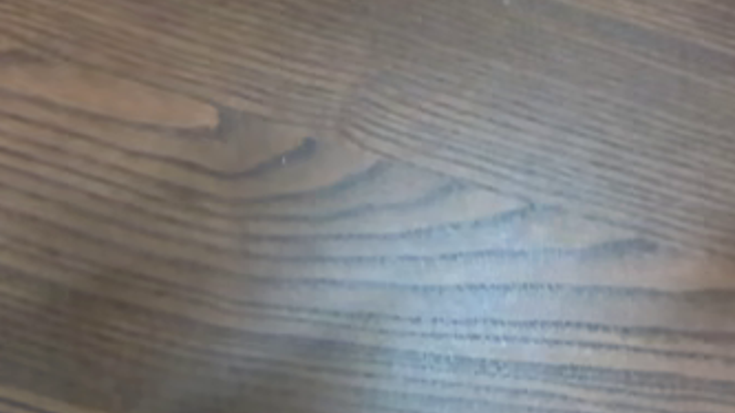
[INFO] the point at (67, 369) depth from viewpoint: 10 in
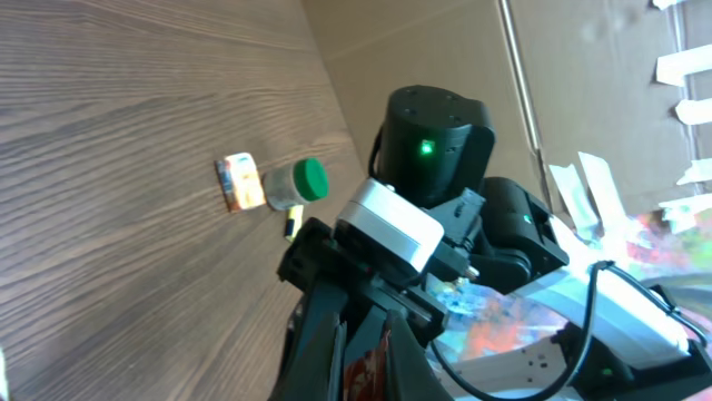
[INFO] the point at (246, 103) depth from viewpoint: 23 in
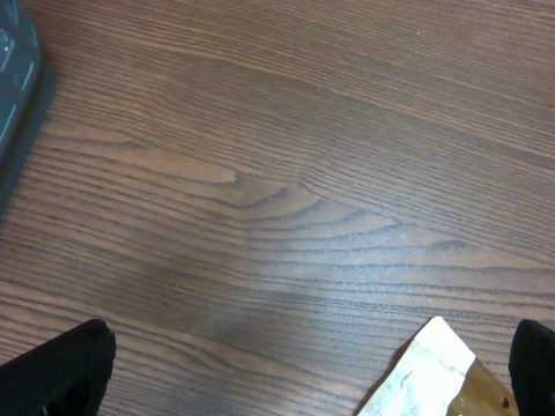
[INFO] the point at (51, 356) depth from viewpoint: 3 in
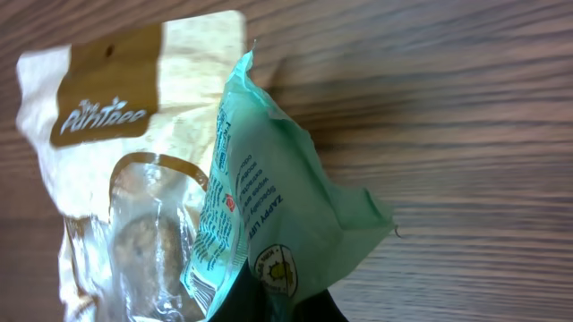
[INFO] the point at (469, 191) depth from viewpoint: 5 in
